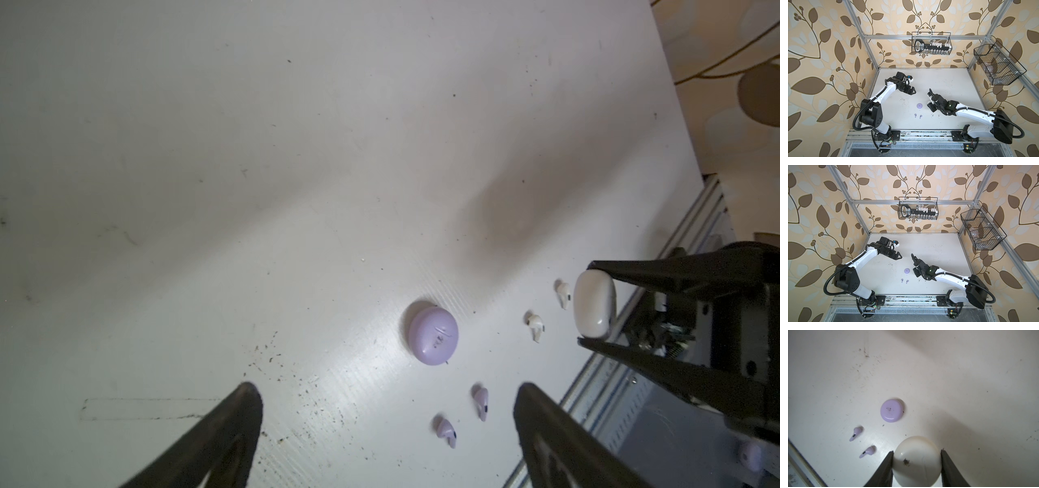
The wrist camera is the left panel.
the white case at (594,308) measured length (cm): 4.6
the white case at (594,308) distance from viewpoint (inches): 7.4
